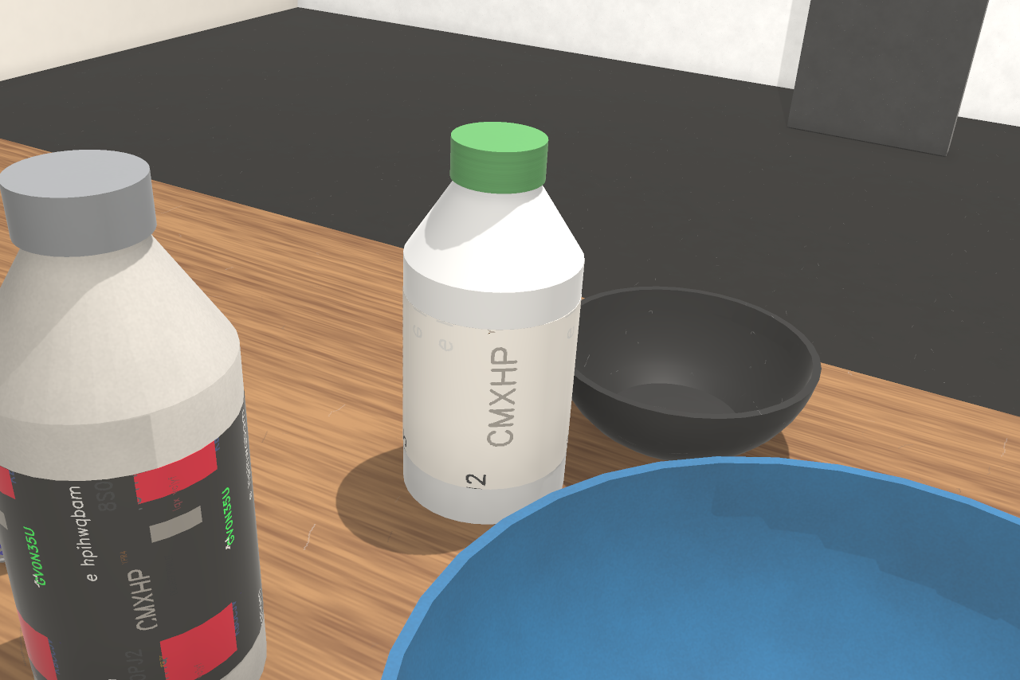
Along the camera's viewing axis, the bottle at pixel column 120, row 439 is 21.6 cm out.
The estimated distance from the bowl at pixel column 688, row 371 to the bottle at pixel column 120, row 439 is 26.6 cm.
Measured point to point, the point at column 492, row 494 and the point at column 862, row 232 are 214.6 cm apart.
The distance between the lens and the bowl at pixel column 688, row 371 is 42.9 cm.
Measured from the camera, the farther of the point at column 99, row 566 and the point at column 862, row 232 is the point at column 862, row 232.
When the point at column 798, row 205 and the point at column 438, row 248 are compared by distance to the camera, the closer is the point at column 438, row 248.
